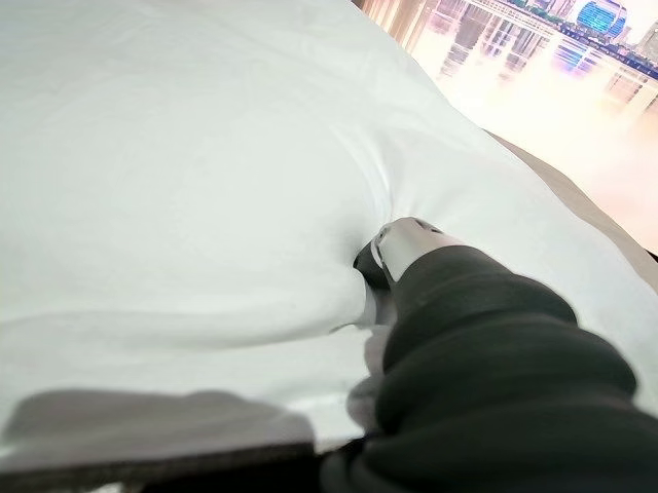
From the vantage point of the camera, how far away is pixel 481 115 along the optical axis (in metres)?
2.461
